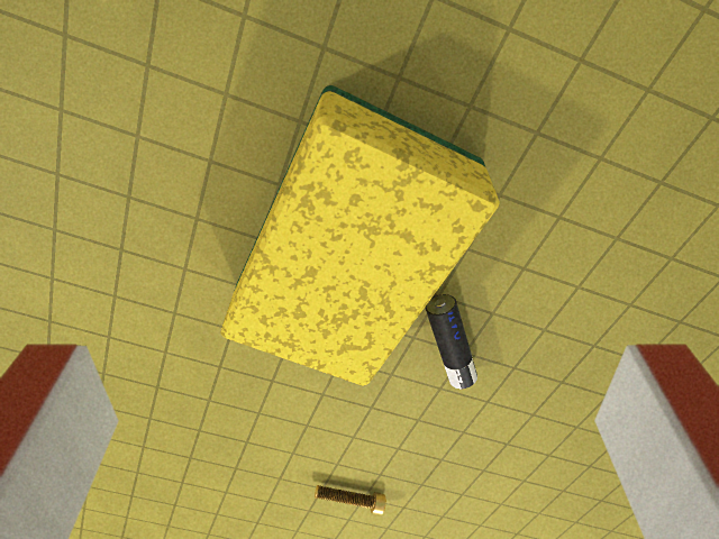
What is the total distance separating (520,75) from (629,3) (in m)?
0.039

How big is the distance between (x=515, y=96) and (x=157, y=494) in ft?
1.050

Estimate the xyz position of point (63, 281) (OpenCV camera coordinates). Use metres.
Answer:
(-0.136, 0.005, 0.247)

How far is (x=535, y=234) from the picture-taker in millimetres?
227

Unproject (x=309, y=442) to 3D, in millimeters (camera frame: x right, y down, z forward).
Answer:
(-29, 101, 314)

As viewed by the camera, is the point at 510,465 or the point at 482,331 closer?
the point at 482,331

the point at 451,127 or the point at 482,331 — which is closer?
the point at 451,127

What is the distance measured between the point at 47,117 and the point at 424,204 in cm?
14.4

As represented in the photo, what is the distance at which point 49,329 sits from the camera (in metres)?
0.265

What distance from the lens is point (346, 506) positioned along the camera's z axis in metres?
0.353

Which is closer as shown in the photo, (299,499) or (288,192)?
(288,192)

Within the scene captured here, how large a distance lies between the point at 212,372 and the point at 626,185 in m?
0.213

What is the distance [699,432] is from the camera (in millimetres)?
71

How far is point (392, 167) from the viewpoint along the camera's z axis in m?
0.174

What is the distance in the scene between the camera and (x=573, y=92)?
0.192 meters

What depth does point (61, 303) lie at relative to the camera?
0.838ft

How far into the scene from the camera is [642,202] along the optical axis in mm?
217
